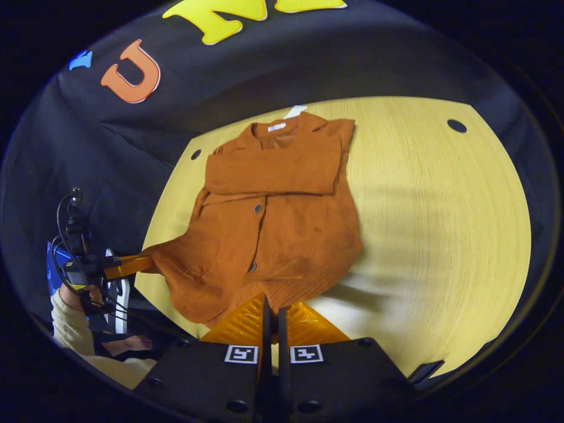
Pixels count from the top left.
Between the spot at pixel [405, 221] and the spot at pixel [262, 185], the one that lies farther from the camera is the spot at pixel [262, 185].
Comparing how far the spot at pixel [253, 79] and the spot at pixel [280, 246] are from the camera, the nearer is the spot at pixel [280, 246].
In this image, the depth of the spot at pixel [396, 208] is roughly 27 centimetres.
